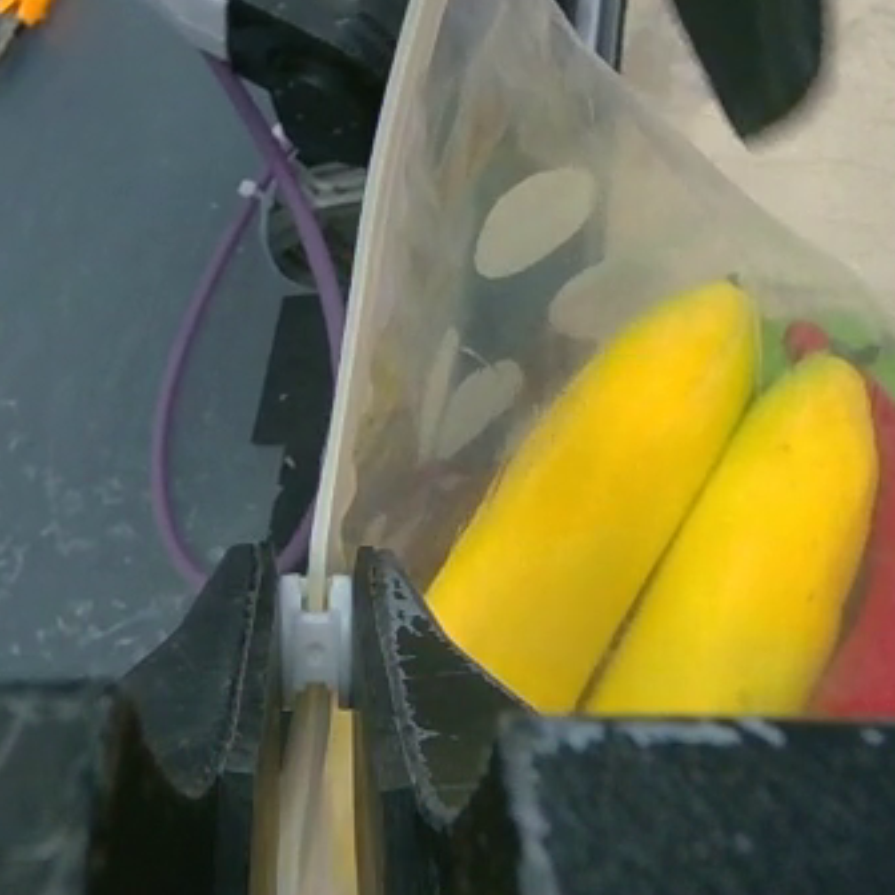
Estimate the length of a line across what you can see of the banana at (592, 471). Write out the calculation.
Actual span ≈ 3.1 cm
Edges: (530, 434), (678, 523)
Span in the image = sqrt((678 - 530)^2 + (523 - 434)^2) = 173 px
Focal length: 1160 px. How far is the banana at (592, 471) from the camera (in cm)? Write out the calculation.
Distance = focal length * actual span / span in the image = 1160 * 3.1 / 173 = 20.8 cm
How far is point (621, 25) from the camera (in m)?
0.476
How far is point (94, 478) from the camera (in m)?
0.509
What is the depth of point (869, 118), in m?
0.392
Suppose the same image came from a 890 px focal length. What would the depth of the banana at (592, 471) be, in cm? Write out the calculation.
Distance = focal length * actual span / span in the image = 890 * 3.1 / 173 = 15.9 cm
